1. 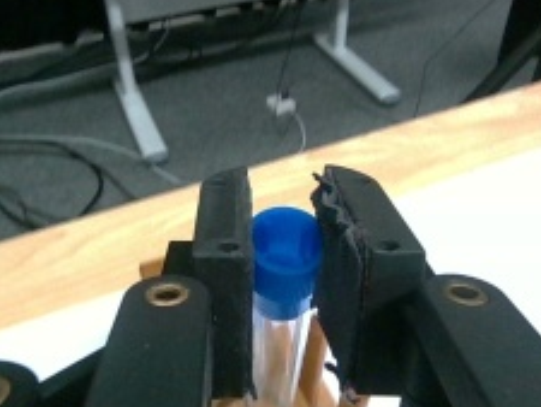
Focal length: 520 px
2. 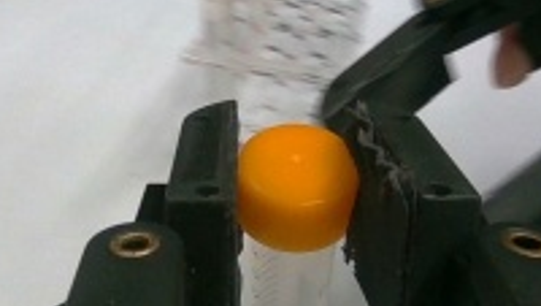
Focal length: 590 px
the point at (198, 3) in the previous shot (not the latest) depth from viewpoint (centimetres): 159
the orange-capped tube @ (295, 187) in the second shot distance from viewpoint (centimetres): 8
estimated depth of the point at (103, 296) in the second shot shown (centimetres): 6
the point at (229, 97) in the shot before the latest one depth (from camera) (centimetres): 167
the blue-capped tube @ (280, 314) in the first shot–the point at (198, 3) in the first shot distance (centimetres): 164
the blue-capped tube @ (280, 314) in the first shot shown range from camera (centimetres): 10
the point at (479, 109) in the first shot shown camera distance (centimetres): 49
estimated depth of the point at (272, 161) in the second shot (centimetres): 9
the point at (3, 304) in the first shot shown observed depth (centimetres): 32
